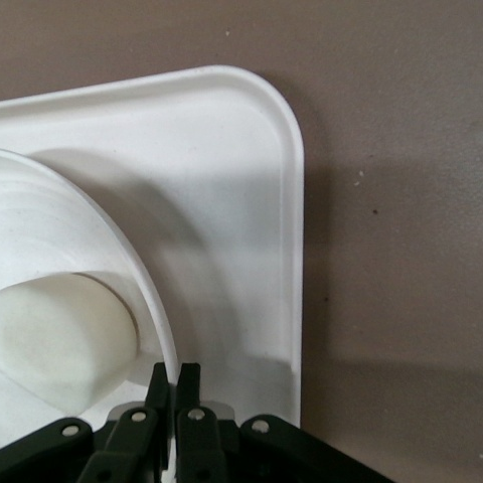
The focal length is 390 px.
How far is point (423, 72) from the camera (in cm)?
12.5
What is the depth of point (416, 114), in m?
0.128
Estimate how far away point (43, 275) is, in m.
0.188
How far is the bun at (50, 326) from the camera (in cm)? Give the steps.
Actual span: about 6.1 cm
Edges: (3, 290), (121, 380)
Apparent span = sqrt((121 - 3)^2 + (380 - 290)^2) = 148 px
Depth = focal length * actual span / apparent span = 390 * 6.1 / 148 = 16.1 cm
